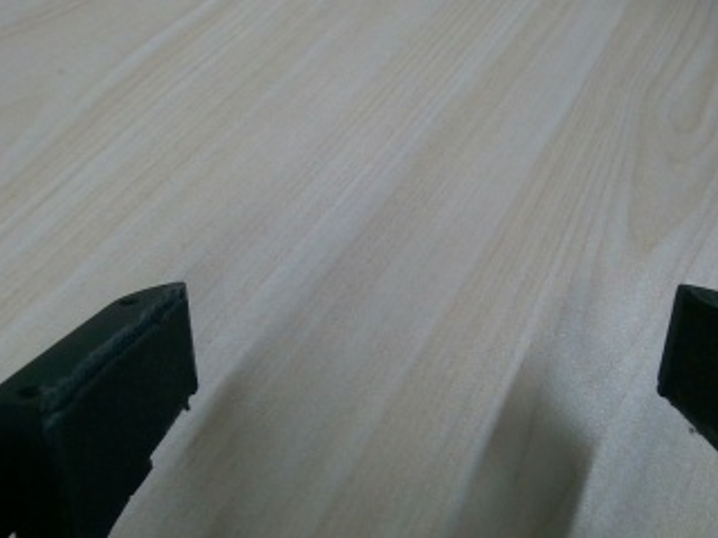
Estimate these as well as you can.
**Depth comparison between the spot at pixel <400, 158> and the spot at pixel <382, 418>: which is farther?**
spot at pixel <400, 158>

**Compute the depth of the spot at pixel <131, 440> in camera coordinates. (in cm) Just the number.**
7.0

**Work out which of the spot at pixel <99, 353> and the spot at pixel <595, 368> is closer to the camera.**
spot at pixel <99, 353>

**If you stretched a string from the spot at pixel <532, 99> straight to the spot at pixel <99, 353>, how long would it be (cm)? Just the number.**
14.3

**how far is it the spot at pixel <384, 207> to the spot at pixel <131, 440>
(in cm) Just the number.**
8.5

**Depth reading at the spot at pixel <532, 99> (cm)? Just the number.**
15.5

**distance from camera to the spot at pixel <384, 207> (cm)? Just the number.**
13.4

**How far is the spot at pixel <400, 158> to the spot at pixel <382, 418> (cm)? Just the number.**
7.4

